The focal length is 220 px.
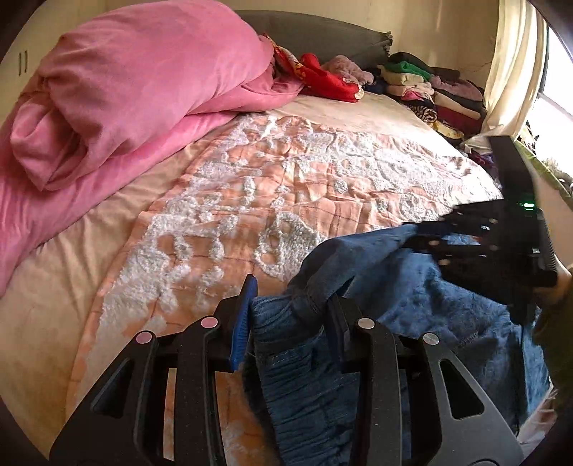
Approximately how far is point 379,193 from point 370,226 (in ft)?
0.245

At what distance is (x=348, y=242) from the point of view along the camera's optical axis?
15.3 centimetres

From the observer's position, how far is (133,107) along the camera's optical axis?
0.155m

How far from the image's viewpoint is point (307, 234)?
229mm

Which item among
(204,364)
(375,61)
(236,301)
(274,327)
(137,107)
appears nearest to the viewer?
(204,364)

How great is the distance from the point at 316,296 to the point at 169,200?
0.717 feet

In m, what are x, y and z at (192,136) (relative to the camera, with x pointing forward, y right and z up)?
(0.386, -0.186, 0.184)

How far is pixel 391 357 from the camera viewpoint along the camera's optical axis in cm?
5.5

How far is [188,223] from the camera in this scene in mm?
215

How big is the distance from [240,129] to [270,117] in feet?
0.307

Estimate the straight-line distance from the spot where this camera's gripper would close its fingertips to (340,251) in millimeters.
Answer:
44

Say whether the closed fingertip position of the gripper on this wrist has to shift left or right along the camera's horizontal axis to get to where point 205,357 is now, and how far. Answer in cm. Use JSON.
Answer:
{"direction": "left", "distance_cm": 2.5}

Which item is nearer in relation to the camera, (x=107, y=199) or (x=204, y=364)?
(x=204, y=364)

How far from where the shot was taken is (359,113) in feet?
2.382

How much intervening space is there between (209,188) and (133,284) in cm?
15.5

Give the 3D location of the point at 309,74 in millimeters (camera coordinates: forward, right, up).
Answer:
(758, 98, 646)

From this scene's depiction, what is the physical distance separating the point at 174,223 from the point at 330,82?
85.8 centimetres

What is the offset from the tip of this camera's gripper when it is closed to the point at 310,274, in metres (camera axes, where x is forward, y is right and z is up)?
(0.006, 0.016, 0.006)

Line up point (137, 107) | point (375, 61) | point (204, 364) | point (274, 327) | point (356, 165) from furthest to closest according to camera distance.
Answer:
point (375, 61), point (356, 165), point (137, 107), point (274, 327), point (204, 364)

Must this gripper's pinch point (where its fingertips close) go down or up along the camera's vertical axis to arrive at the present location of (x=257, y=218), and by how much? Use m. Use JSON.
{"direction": "up", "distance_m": 0.045}

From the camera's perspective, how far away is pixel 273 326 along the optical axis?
0.114m

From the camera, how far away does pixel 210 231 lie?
207 millimetres

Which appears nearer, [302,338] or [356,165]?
[302,338]

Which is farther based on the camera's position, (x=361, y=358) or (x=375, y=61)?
(x=375, y=61)

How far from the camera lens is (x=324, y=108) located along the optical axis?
2.272ft

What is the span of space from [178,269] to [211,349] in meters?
0.145

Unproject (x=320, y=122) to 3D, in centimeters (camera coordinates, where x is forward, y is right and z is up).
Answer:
(56.1, 9.6, 29.7)
